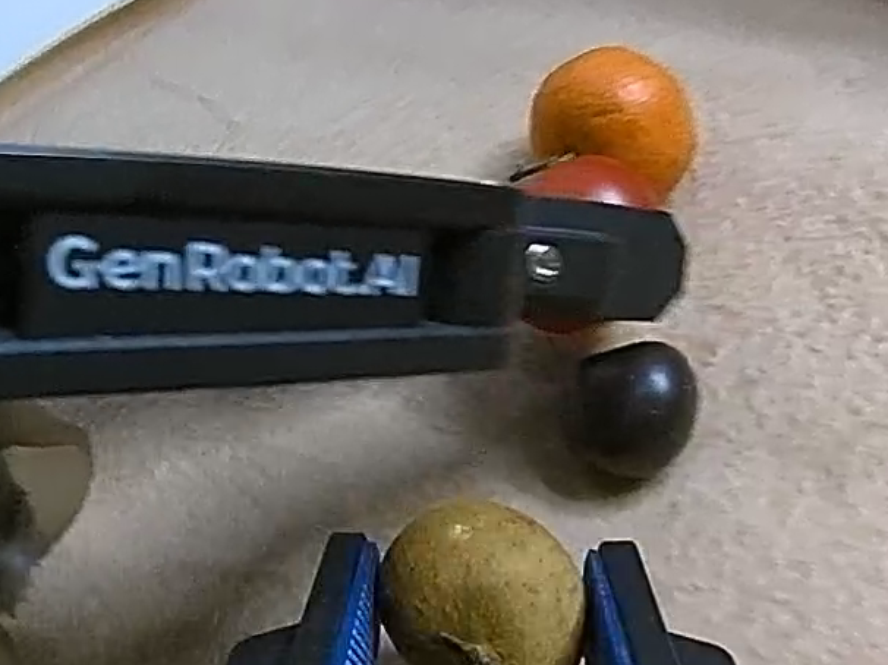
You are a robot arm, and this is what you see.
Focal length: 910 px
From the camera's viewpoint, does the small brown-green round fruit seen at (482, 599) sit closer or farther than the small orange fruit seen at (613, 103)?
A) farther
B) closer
B
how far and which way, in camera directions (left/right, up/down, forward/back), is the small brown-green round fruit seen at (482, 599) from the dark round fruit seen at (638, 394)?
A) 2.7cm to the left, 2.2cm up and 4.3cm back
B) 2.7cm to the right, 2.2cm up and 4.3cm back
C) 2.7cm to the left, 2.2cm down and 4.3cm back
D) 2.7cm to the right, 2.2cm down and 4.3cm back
C
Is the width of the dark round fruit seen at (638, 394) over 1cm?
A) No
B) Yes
B
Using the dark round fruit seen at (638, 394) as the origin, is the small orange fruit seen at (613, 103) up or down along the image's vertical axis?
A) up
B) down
A
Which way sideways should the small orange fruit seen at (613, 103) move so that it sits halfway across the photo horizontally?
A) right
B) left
B
